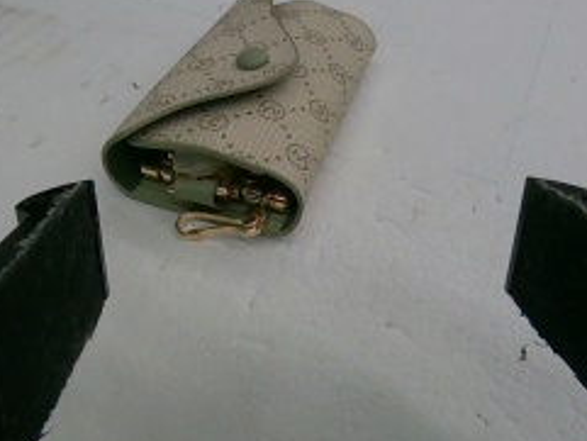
Query: Who's farther from the camera here, the surface at column 444, row 239 or the surface at column 225, row 325?
Result: the surface at column 444, row 239
Query: Which one's nearer, the surface at column 490, row 47 or the surface at column 183, row 300?
Result: the surface at column 183, row 300
Query: How far from the camera would you say the surface at column 225, row 283 is? Report lengths in centimetres.
Result: 14.8 centimeters
Query: farther from camera: the surface at column 115, row 373 or the surface at column 35, row 213?
Result: the surface at column 115, row 373
Query: How far are the surface at column 444, row 239 and the surface at column 225, row 325 from each other? Report lengths in centimetres.
Result: 7.2 centimeters
Query: Using depth, how far is the surface at column 225, row 283 from the surface at column 490, row 47? Report lengths in centimetres.
Result: 17.3 centimeters
